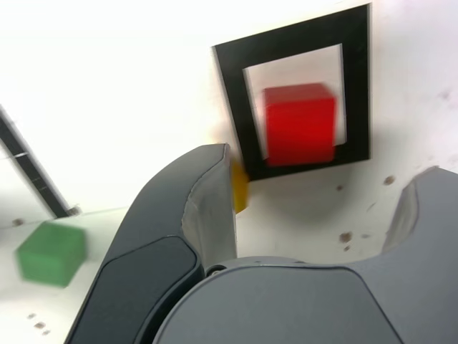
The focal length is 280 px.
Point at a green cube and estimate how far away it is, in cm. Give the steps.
Pixel: (51, 254)
Endpoints: (45, 282), (57, 222)
Span in pixels = √((57 - 45)² + (282 - 222)²) = 61 px
True span ≈ 5.4 cm
Distance from the camera = focal length × true span / span in pixels = 280 × 5.4 / 61 = 24.8 cm
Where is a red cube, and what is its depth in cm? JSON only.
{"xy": [299, 110], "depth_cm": 15.9}
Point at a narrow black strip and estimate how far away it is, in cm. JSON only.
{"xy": [26, 161], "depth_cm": 23.6}
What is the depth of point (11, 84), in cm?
20.3
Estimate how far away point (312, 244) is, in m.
0.262
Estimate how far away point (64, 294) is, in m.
0.327
